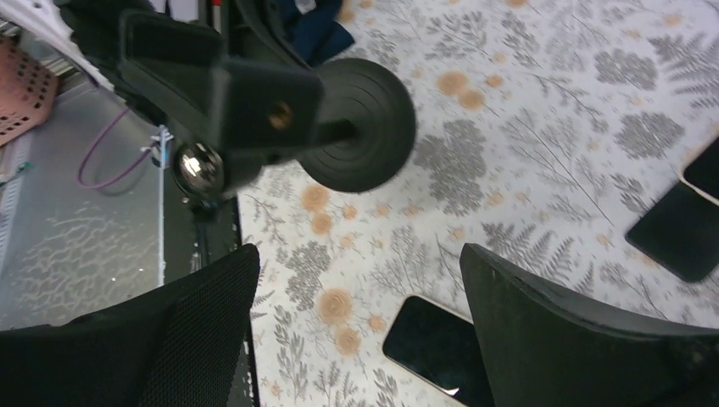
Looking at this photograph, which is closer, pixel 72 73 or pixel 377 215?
pixel 377 215

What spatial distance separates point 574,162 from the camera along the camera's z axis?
400 mm

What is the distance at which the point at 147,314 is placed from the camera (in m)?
0.078

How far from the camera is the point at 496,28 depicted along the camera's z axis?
0.504m

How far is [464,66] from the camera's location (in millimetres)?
496

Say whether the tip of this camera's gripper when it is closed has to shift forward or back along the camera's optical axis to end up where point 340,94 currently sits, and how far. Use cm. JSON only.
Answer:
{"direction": "forward", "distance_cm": 15.3}

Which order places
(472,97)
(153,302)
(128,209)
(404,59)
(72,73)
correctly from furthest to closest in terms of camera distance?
(72,73), (128,209), (404,59), (472,97), (153,302)

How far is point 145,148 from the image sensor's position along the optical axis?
0.626m

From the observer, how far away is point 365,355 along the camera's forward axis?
15.37 inches

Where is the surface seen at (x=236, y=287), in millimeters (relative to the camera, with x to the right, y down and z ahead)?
(-42, 27, 123)

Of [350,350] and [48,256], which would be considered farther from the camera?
[48,256]

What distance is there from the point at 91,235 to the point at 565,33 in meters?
0.763

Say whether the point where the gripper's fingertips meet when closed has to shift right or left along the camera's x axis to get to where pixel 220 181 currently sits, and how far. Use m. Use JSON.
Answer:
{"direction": "left", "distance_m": 0.051}

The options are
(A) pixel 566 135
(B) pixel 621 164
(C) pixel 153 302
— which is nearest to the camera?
(C) pixel 153 302

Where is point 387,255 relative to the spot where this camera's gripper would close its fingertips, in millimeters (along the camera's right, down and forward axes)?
(30, 37, 277)

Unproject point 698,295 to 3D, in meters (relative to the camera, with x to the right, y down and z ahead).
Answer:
(0.298, 0.078, 0.322)

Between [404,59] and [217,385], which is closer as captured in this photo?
[217,385]

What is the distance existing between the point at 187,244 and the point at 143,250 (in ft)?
0.269

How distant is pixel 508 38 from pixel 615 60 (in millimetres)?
131

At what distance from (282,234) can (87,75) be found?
64.8 cm

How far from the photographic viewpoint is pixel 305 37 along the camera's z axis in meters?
0.565

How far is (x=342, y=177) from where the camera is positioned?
1.044 ft

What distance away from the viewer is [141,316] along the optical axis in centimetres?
7.6

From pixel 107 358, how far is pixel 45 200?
32.06 inches

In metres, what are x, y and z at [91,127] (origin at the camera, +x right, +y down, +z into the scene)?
(-0.535, -0.158, 0.714)

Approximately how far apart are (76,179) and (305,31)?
0.496m

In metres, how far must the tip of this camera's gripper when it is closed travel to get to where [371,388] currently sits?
0.282
